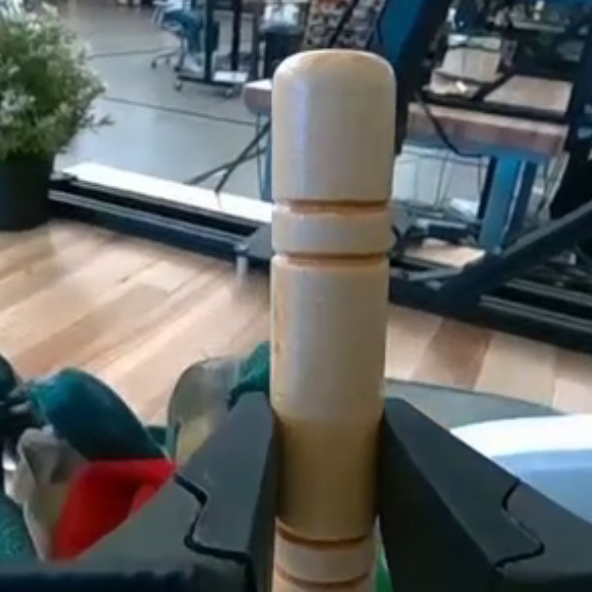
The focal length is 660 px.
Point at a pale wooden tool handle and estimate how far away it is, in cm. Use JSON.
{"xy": [333, 84], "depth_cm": 8.5}
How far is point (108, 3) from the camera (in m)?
4.975
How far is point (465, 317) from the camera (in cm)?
56.8
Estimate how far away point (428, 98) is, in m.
1.637
